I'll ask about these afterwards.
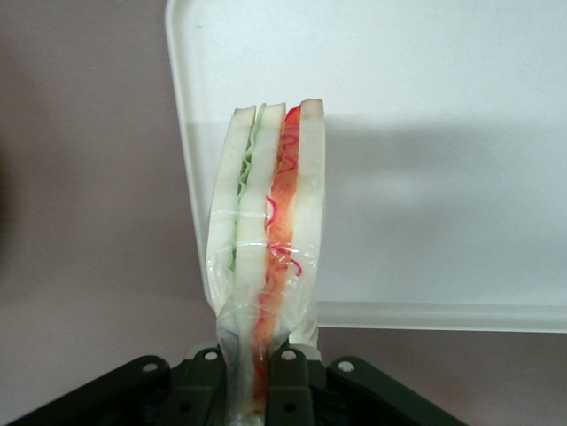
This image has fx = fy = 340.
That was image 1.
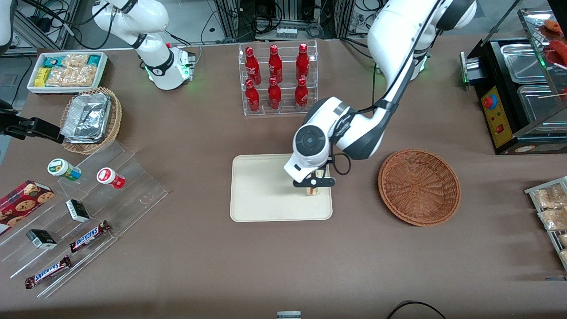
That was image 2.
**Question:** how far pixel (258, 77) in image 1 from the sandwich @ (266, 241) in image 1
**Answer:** 14.1 cm

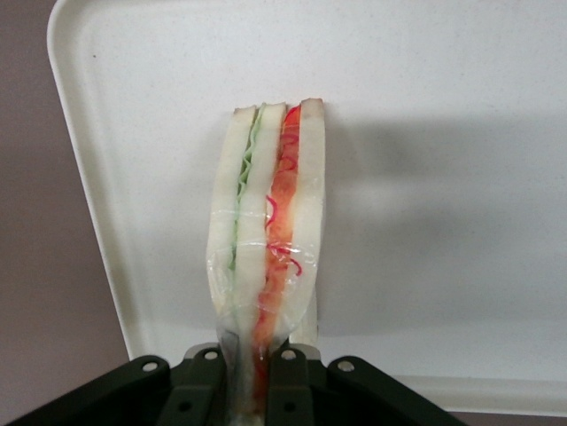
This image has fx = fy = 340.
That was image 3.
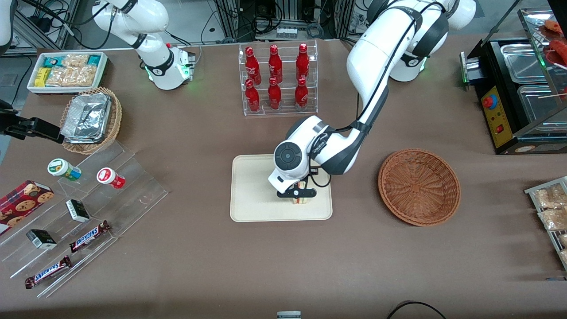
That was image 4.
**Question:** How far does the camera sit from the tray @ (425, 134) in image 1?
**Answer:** 24.1 cm

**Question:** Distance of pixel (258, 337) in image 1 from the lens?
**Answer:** 12.6 cm

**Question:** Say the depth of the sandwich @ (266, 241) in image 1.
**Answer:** 14.4 cm

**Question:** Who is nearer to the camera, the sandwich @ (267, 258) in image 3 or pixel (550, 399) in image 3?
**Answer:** The sandwich @ (267, 258) in image 3

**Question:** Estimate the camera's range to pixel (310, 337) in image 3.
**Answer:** 18.7 cm

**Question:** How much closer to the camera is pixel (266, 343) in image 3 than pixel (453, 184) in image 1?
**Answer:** 12.7 cm

